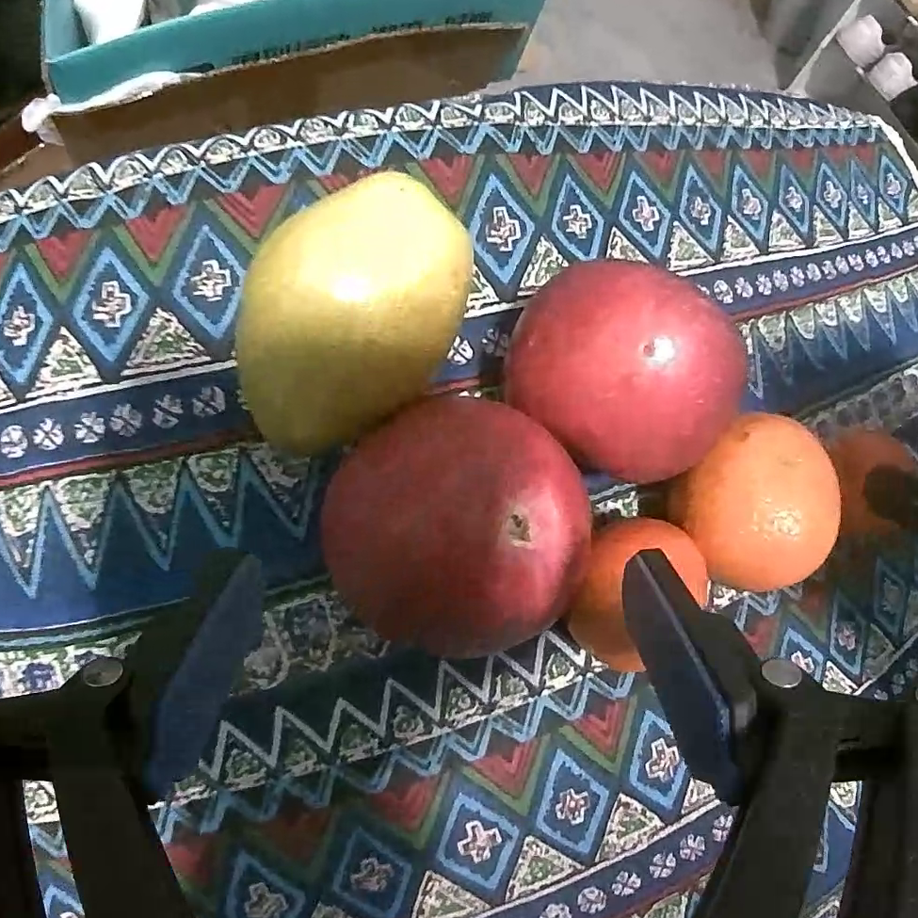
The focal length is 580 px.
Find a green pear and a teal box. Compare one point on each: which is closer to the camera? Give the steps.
Green pear: pixel (351, 304), depth ≈ 13.8 cm
Teal box: pixel (289, 24), depth ≈ 28.7 cm
Compare the depths: 13.8 < 28.7
Closer: green pear
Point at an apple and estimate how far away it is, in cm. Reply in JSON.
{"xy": [623, 359], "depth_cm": 14.8}
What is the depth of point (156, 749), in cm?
6.1
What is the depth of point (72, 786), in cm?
4.8
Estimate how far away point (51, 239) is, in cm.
16.8
